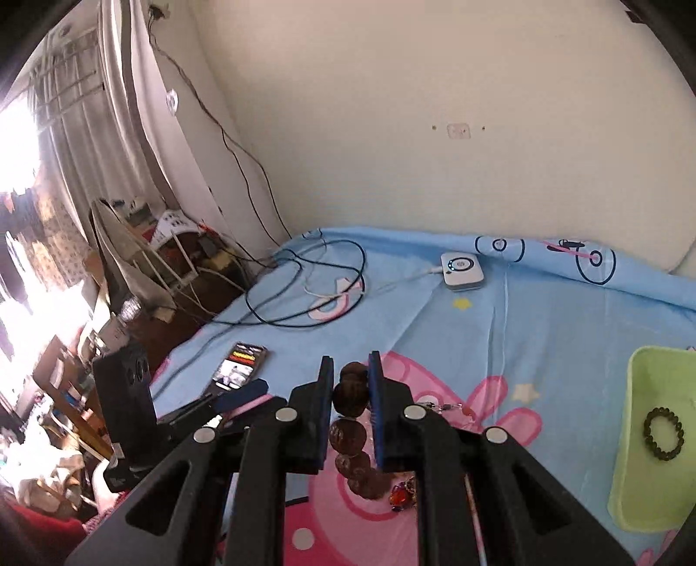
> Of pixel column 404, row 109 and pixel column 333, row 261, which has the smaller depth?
Pixel column 404, row 109
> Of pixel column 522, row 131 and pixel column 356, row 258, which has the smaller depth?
Pixel column 522, row 131
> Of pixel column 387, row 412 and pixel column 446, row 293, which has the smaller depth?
Pixel column 387, row 412
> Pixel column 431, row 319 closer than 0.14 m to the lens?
No
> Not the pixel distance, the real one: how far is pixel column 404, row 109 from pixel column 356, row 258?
Approximately 0.296 m
